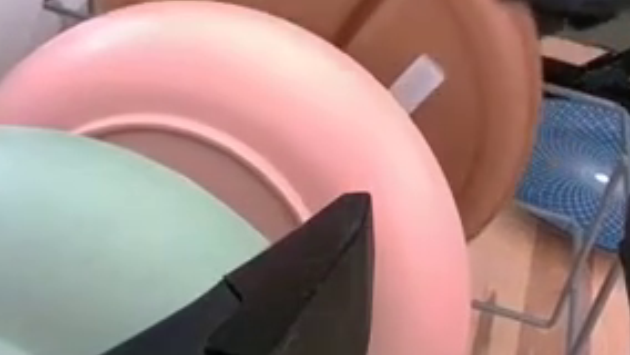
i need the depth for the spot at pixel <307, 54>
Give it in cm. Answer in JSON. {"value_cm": 21.0}
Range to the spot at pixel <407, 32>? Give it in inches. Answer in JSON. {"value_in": 9.9}
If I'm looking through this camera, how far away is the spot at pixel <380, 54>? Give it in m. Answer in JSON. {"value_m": 0.259}
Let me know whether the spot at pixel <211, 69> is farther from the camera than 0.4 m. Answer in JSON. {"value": false}
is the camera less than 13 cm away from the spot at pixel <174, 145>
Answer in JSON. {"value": false}
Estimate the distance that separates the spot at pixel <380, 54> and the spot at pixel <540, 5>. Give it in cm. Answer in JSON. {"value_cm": 6.0}
